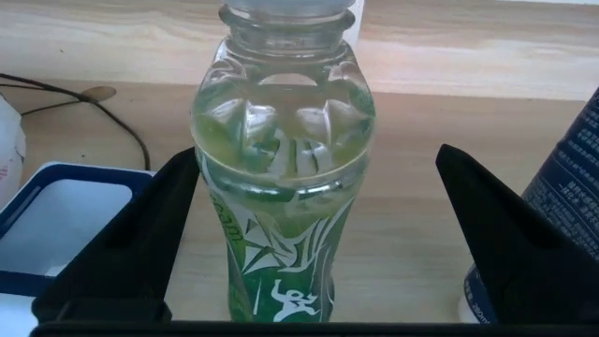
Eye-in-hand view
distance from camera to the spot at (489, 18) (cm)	41
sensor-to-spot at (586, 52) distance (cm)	43
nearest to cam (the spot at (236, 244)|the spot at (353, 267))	spot at (236, 244)
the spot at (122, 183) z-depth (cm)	22
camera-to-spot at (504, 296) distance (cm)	8
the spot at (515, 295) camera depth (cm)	8
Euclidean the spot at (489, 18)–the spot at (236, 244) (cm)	47
